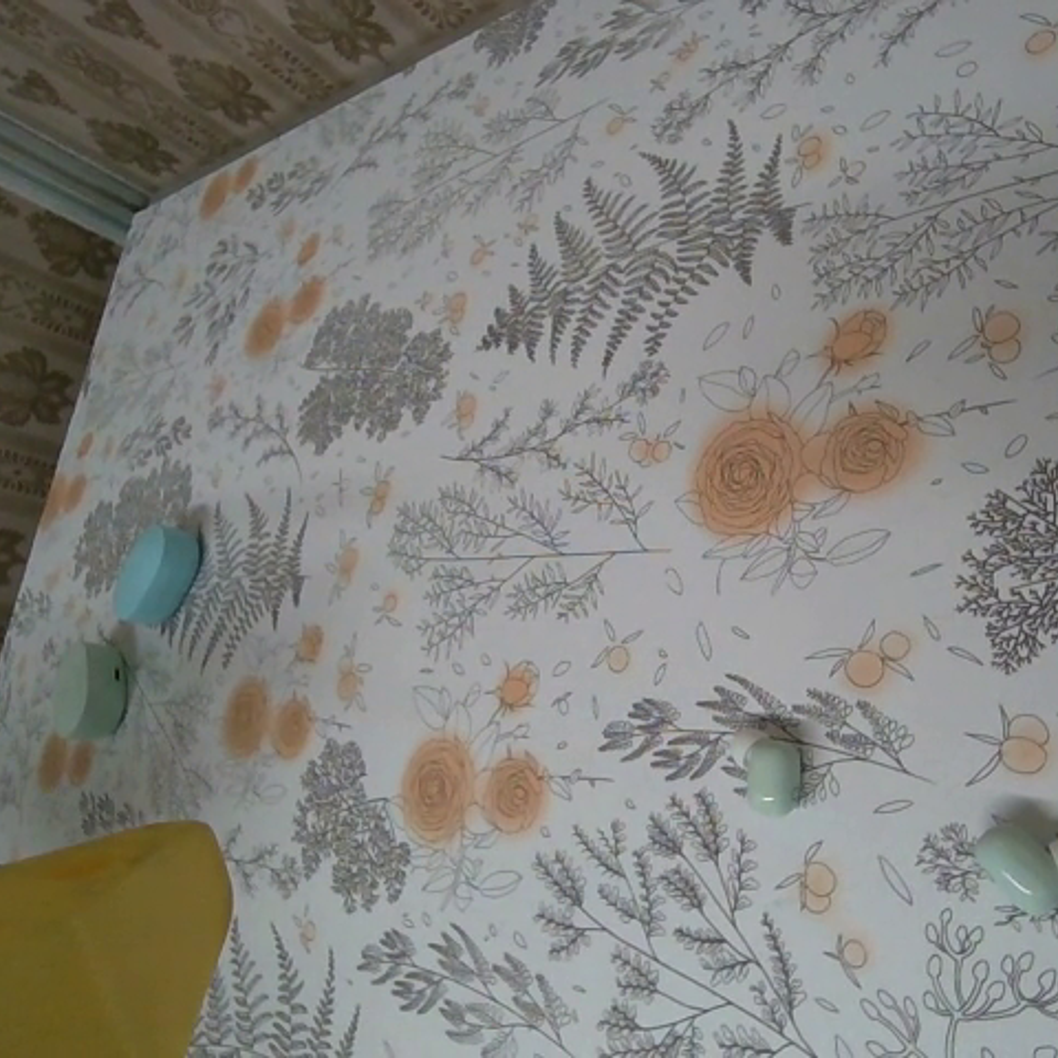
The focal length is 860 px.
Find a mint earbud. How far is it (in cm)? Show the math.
Location: (772, 772)
Edges: (767, 735), (767, 814)
Span in pixels = 814 - 735 = 79 px
Actual span ≈ 2.3 cm
Distance = focal length × actual span / span in pixels = 860 × 2.3 / 79 = 25.0 cm
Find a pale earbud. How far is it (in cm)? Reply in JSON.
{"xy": [1019, 860], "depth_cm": 20.6}
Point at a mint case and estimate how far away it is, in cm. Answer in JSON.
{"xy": [91, 686], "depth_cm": 48.7}
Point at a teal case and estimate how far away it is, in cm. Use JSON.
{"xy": [157, 574], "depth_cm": 47.2}
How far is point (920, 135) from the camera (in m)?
0.285
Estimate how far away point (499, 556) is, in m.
0.350
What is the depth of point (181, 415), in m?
0.563
